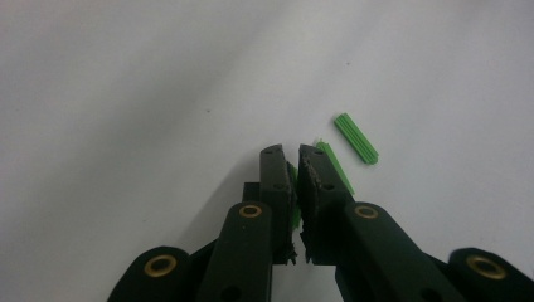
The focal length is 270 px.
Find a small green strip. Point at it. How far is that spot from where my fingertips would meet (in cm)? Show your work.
Where the fingertips would meet: pixel (291, 166), depth ≈ 11.2 cm
Small green strip: pixel (345, 125), depth ≈ 12.0 cm
Ahead = object depth - fingertip depth = 12.0 - 11.2 = 0.8 cm
Right of the fingertips ≈ 2.4 cm
Down from the fingertips ≈ -1.8 cm
Total distance = √(ahead² + right² + down²) = √(0.8² + 2.4² + (-1.8)²) = 3.1 cm
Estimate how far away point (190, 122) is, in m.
0.118
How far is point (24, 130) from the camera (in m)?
0.110
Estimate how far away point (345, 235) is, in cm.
6.8
